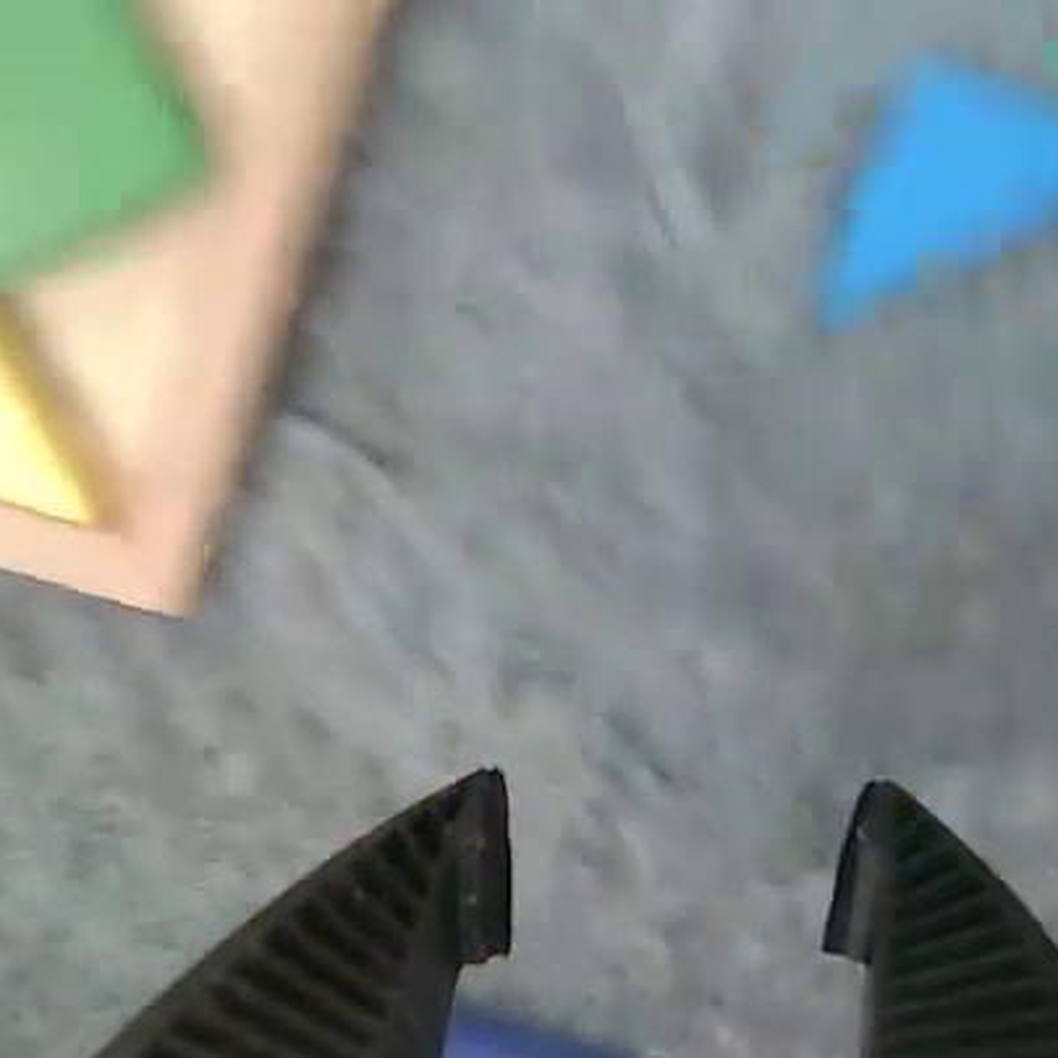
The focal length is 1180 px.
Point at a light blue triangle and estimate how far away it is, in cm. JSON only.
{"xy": [962, 171], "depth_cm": 15.9}
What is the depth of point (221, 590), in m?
0.17
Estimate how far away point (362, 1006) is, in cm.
9.4
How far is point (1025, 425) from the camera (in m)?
0.17
